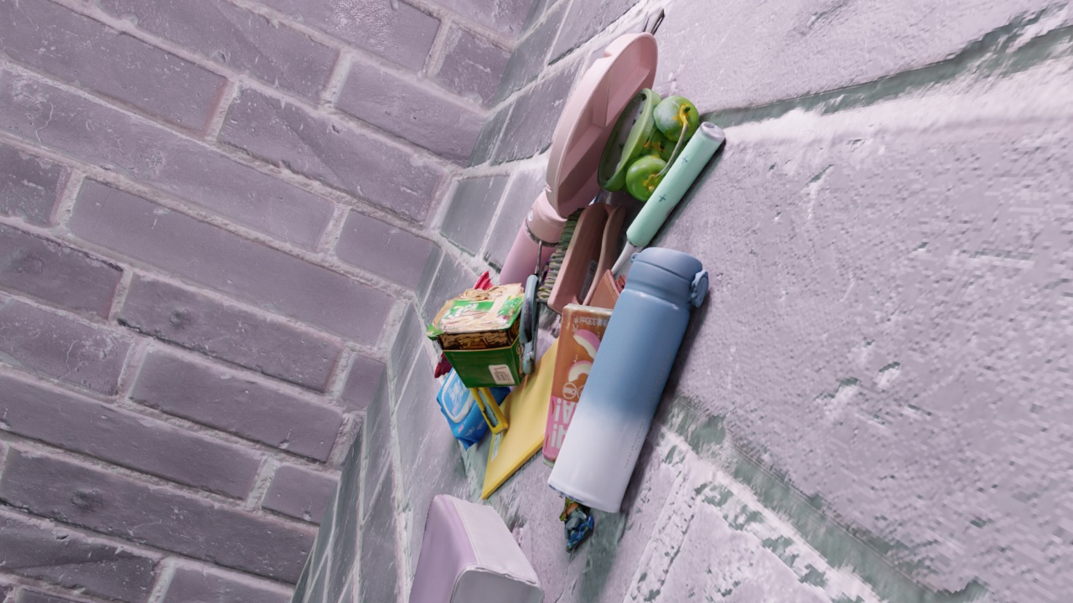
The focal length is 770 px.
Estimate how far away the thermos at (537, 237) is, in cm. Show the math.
Edges: (547, 191), (501, 285)
Physical size parallel to the image plane ≈ 14.5 cm
Apparent size = √((547 − 501)² + (285 − 191)²) = 105 px
Distance from the camera = focal length × physical size / apparent size = 770 × 14.5 / 105 = 106.3 cm
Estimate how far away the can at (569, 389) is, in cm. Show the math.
Edges: (605, 308), (547, 463)
Physical size parallel to the image plane ≈ 15.1 cm
Apparent size = √((605 − 547)² + (463 − 308)²) = 165 px
Distance from the camera = focal length × physical size / apparent size = 770 × 15.1 / 165 = 70.5 cm
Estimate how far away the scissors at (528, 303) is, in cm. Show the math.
Edges: (538, 246), (530, 374)
Physical size parallel to the image plane ≈ 15.6 cm
Apparent size = √((538 − 530)² + (374 − 246)²) = 128 px
Distance from the camera = focal length × physical size / apparent size = 770 × 15.6 / 128 = 93.8 cm
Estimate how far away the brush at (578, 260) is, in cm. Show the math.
Edges: (602, 202), (559, 314)
Physical size parallel to the image plane ≈ 14.0 cm
Apparent size = √((602 − 559)² + (314 − 202)²) = 120 px
Distance from the camera = focal length × physical size / apparent size = 770 × 14.0 / 120 = 89.8 cm
